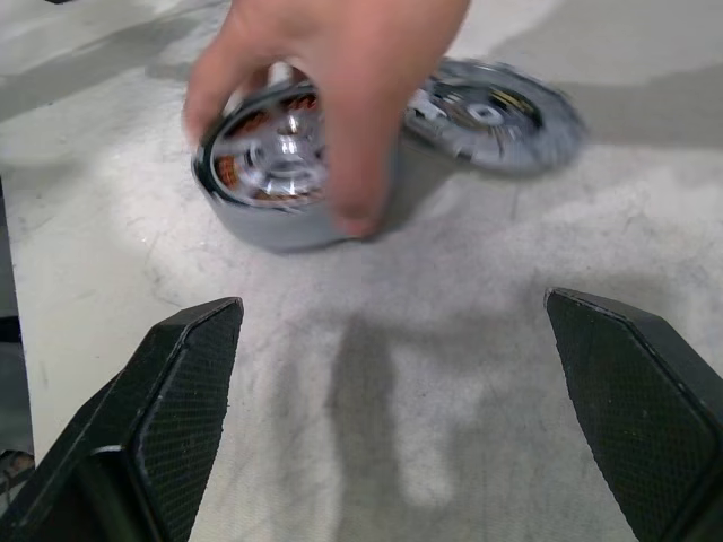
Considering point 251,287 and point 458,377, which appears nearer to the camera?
point 458,377

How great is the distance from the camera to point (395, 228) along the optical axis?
0.658 ft

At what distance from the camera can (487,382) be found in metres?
0.156

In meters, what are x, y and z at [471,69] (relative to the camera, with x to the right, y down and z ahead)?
(0.060, -0.107, 0.233)

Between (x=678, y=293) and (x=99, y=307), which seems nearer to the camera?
(x=678, y=293)

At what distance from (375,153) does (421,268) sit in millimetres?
59

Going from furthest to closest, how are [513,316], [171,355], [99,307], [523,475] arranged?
[99,307] → [513,316] → [523,475] → [171,355]

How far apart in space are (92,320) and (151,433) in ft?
0.562

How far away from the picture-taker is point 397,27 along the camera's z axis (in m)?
0.121

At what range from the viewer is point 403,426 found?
0.153 metres

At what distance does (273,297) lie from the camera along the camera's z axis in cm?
19.1

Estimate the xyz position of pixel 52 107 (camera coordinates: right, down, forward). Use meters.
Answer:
(-0.227, -0.123, 0.328)

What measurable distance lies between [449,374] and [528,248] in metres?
0.065

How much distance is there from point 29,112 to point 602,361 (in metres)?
0.407

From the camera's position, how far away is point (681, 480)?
6.1 cm

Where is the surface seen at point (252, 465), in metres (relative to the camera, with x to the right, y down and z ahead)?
(-0.036, 0.067, 0.154)

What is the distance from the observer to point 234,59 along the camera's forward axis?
17.4 cm

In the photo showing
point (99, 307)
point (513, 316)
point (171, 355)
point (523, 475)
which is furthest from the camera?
point (99, 307)

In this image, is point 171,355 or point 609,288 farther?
point 609,288

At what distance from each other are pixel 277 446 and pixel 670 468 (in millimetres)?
122

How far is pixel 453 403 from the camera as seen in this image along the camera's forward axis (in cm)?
15.4

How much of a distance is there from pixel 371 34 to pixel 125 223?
176mm

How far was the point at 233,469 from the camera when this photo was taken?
154 millimetres
